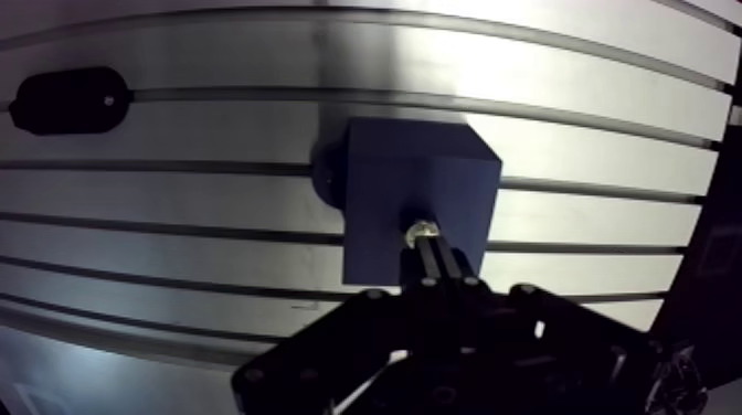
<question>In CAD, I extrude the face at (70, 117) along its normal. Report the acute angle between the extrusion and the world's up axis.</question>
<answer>2 degrees</answer>
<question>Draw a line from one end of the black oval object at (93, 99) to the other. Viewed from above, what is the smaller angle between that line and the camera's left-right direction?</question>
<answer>5 degrees</answer>
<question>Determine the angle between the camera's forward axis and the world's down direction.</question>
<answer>26 degrees</answer>
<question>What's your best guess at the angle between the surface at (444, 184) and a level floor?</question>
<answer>2 degrees</answer>
